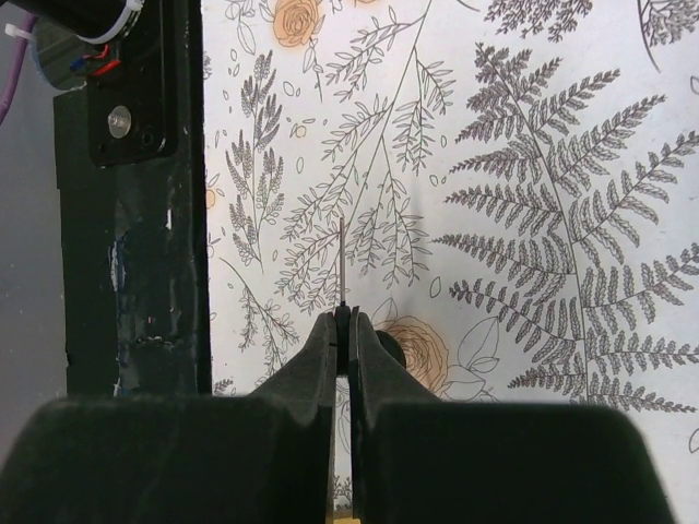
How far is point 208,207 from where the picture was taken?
9.35 inches

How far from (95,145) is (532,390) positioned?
287 millimetres

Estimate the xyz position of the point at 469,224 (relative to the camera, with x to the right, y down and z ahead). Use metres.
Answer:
(0.050, -0.018, 0.179)

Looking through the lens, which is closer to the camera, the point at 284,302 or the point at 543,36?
the point at 543,36

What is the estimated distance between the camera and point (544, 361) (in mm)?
168

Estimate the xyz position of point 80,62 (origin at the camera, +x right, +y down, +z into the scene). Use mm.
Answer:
(-173, -131, 272)

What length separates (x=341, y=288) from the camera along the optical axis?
0.201m

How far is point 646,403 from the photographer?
154mm

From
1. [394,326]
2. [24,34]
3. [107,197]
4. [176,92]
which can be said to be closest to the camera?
[394,326]

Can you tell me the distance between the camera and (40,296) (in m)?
0.310

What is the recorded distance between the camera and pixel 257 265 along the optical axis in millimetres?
225

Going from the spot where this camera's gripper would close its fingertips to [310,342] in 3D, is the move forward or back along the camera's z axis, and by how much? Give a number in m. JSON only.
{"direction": "back", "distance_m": 0.036}

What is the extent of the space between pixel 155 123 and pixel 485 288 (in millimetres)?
206

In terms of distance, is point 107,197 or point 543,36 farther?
point 107,197

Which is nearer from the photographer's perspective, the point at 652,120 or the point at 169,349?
the point at 652,120

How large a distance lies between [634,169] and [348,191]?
0.114 metres

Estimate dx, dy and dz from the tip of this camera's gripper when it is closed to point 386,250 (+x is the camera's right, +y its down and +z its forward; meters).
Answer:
(0.018, -0.026, 0.046)

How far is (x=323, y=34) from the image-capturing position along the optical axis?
0.206 m

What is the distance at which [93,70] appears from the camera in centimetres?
26.7

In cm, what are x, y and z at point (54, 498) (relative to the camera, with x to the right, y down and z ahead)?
(-2.1, 1.6, 3.0)

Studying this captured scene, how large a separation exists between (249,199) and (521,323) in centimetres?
14.6

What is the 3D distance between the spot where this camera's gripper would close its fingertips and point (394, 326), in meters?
0.050

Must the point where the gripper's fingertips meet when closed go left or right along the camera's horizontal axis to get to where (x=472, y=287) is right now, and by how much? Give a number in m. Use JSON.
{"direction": "right", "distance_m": 0.052}

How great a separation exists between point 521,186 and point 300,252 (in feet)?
0.346

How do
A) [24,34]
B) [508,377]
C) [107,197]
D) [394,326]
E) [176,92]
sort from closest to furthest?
1. [508,377]
2. [394,326]
3. [176,92]
4. [107,197]
5. [24,34]

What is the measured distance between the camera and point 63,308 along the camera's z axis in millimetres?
298

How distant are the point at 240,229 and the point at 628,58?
0.185 meters
